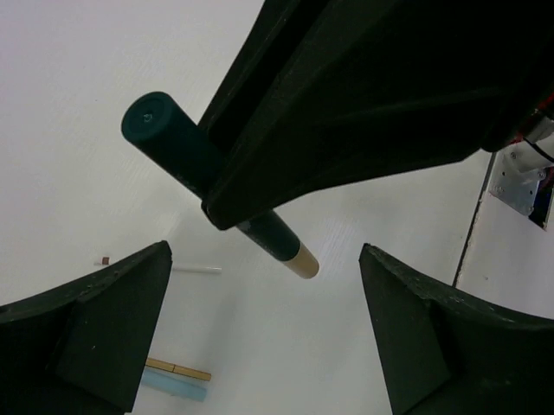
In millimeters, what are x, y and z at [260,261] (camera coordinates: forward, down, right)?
(388, 61, -23)

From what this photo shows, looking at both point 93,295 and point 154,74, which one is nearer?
point 93,295

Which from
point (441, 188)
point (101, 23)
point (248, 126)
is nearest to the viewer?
point (248, 126)

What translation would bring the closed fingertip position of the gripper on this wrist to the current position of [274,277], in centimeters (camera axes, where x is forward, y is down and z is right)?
(24.2, 6.1, 0.0)

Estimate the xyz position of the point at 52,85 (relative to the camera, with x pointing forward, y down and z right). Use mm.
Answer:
(348, -128, -237)

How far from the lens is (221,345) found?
363mm

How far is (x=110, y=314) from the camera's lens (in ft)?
0.322

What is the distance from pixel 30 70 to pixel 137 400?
0.351m

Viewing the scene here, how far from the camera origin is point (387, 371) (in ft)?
0.376

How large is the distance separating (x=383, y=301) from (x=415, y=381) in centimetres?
3.0

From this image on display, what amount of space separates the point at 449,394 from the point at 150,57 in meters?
0.419

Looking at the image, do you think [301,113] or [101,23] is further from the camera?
[101,23]

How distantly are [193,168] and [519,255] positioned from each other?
0.573 m

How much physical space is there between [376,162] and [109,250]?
0.326 meters

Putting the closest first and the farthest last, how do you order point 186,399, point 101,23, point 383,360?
point 383,360 < point 186,399 < point 101,23

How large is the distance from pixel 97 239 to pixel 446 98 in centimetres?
35.2

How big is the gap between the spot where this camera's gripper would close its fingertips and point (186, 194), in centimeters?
24.8

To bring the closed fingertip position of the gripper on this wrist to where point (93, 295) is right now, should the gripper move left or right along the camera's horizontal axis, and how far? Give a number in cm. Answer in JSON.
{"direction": "left", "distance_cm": 4.3}

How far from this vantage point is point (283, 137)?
0.248 feet

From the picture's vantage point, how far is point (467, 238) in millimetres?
485

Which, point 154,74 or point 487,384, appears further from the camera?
point 154,74

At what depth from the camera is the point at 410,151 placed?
9.1 cm

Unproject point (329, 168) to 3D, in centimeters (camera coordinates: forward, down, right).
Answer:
(9.0, -1.1, 1.3)

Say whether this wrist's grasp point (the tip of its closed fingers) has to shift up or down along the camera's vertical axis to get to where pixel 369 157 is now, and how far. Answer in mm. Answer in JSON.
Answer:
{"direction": "up", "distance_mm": 32}

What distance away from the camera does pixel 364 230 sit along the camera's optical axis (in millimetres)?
434

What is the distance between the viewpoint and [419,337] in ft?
0.288

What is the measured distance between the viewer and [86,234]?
0.339 meters
